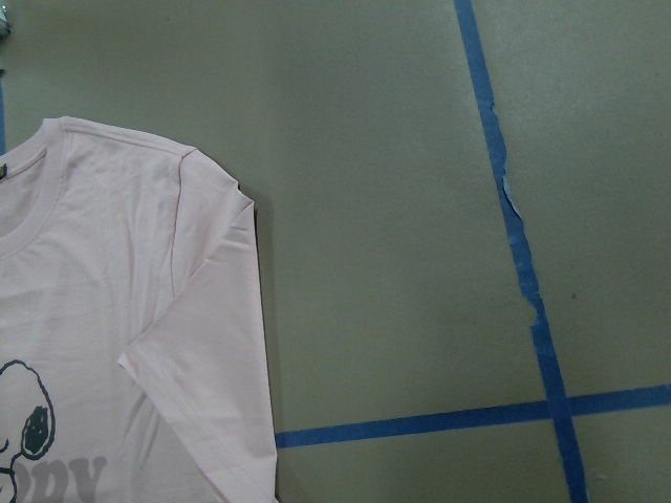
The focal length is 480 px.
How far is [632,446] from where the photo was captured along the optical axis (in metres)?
0.249

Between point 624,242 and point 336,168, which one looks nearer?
point 624,242

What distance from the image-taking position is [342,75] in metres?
0.328

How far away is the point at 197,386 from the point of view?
1.074 feet

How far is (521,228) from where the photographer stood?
0.916 feet

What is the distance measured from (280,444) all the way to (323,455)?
3.0 centimetres

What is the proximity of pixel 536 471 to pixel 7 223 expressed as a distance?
440 mm

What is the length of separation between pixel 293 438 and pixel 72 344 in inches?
7.63

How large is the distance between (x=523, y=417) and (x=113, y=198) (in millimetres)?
326

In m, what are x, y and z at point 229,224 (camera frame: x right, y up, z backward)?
(-0.075, 0.018, -0.338)

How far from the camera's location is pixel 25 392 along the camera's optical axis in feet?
1.263

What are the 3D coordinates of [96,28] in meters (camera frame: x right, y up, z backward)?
(-0.201, 0.186, -0.406)

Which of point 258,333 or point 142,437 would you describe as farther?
point 142,437

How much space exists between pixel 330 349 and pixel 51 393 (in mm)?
233

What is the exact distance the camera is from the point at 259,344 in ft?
1.052

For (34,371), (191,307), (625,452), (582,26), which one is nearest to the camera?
(625,452)

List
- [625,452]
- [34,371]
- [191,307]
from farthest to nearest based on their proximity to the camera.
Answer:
[34,371] → [191,307] → [625,452]

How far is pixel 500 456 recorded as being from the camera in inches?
10.59

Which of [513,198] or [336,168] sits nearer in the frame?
[513,198]

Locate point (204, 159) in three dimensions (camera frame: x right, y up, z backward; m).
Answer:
(-0.096, 0.066, -0.353)

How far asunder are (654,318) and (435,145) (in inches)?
6.04

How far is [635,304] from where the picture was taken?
0.842ft

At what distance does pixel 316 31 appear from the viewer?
339 mm
